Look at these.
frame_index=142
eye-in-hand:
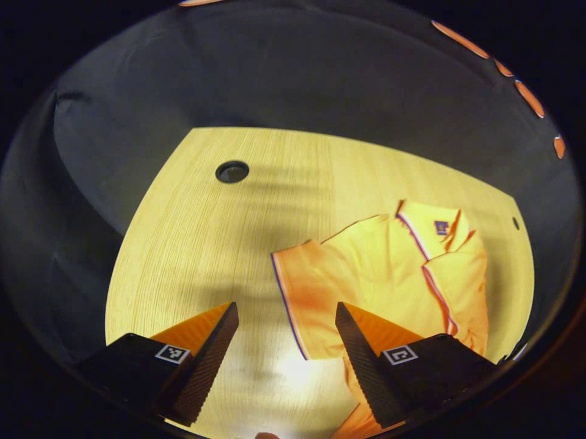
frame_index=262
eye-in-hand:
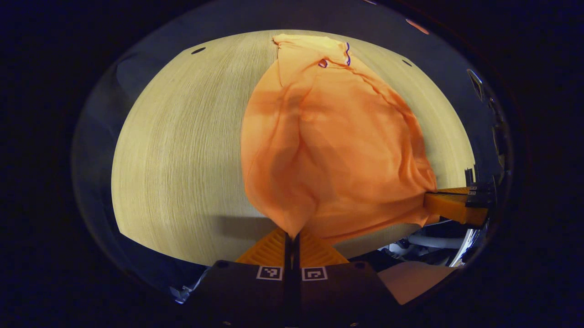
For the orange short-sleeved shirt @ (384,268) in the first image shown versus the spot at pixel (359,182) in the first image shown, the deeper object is the spot at pixel (359,182) in the first image shown.
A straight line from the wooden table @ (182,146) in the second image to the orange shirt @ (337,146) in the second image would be 22.2 centimetres long.
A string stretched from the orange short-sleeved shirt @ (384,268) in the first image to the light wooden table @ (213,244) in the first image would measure 26.0 centimetres.
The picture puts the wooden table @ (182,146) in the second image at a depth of 17.0 centimetres.
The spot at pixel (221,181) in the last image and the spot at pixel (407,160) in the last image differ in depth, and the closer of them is the spot at pixel (221,181) in the last image.
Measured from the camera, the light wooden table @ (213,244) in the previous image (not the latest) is 26.2 centimetres away.
